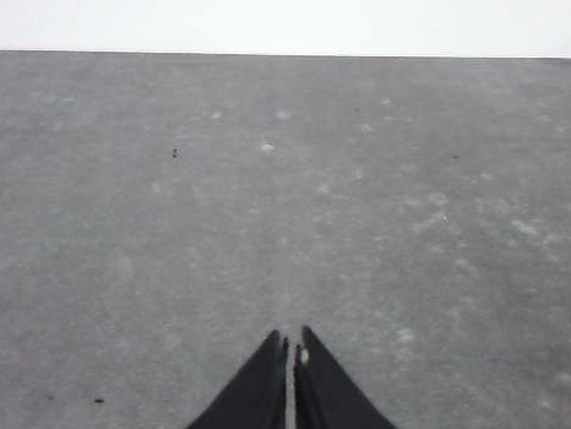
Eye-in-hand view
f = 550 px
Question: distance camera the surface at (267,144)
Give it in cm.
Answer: 48.9

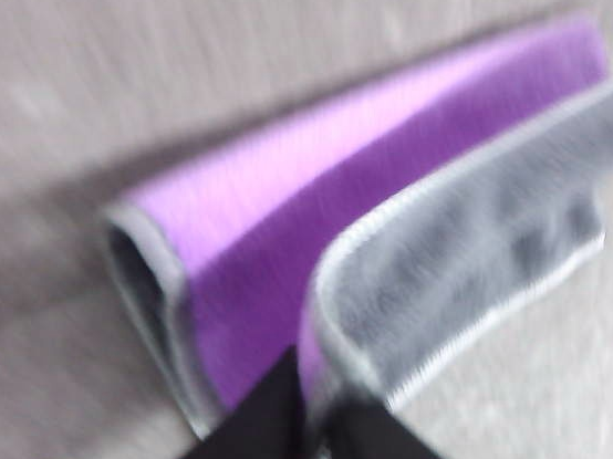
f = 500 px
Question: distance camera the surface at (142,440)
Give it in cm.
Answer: 13.4

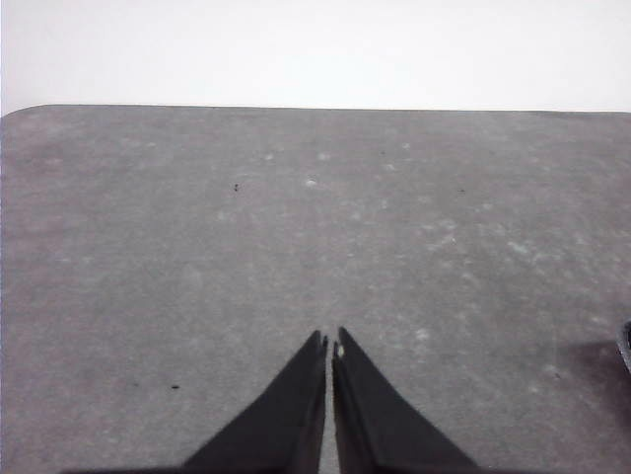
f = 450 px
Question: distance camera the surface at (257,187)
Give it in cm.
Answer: 46.9

